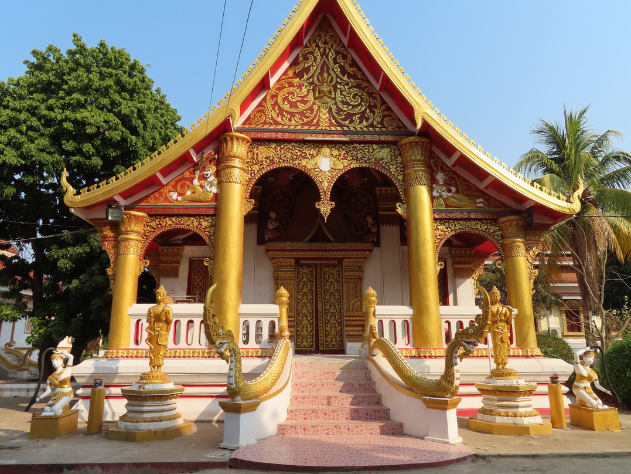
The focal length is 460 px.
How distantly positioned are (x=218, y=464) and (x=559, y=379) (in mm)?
5644

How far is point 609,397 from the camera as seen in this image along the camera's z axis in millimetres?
9645

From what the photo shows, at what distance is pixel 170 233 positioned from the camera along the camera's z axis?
10232 mm

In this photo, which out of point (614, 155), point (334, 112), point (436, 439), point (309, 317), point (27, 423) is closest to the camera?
point (436, 439)

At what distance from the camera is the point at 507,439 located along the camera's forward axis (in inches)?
211

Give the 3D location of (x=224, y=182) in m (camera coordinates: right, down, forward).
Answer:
(-1.56, -0.93, 7.80)

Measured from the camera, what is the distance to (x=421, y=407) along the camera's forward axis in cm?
525

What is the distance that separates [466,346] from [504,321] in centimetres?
158

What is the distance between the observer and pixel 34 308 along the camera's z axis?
11996 mm

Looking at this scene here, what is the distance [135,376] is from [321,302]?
432 centimetres

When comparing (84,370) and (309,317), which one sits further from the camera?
(309,317)

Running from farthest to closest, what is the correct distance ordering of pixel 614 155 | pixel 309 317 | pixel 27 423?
pixel 614 155 > pixel 309 317 > pixel 27 423

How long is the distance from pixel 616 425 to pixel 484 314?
9.93 feet

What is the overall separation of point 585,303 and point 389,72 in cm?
897

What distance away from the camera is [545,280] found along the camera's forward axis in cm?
1393

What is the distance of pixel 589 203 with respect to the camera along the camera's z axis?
42.9ft

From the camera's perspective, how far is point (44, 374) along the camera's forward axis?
1257 cm

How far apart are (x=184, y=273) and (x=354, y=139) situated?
5007 mm

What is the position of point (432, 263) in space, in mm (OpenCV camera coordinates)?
(1977, 439, 7693)

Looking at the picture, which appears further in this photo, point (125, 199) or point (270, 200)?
point (270, 200)

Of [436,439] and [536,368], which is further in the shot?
[536,368]

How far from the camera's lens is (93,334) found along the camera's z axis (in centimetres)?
1225

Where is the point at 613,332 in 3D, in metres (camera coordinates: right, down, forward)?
(9.85, 3.14, 15.05)
